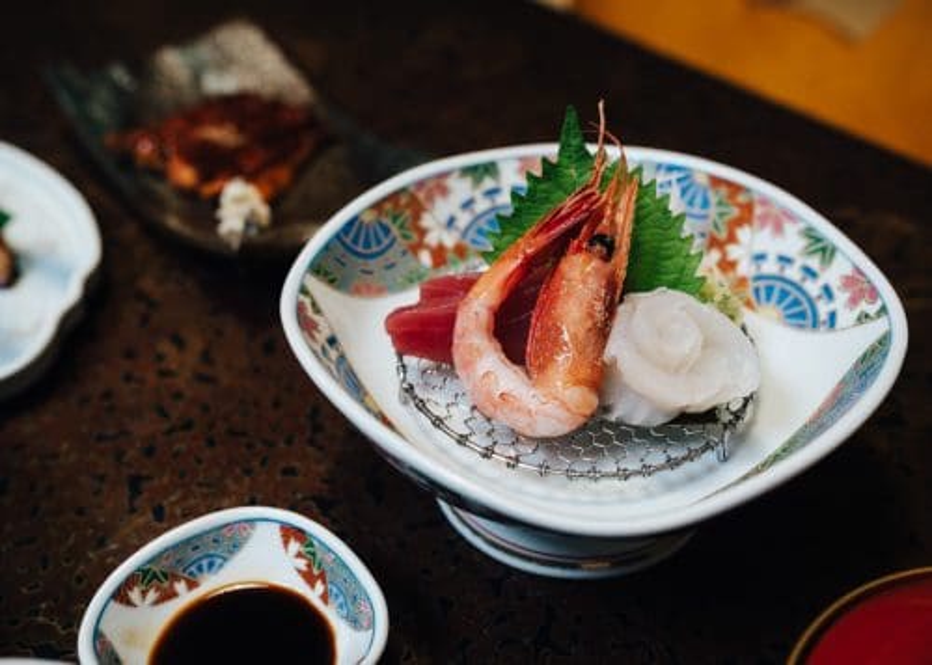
longest side of the shrimp (millimeters) ... 86
the silver mesh basket z-depth (millimeters) ... 381
length estimate for the blue and white patterned bowl at pixel (740, 241) (millimeters) ... 181
real length of the brown glazed food (millimeters) ... 81
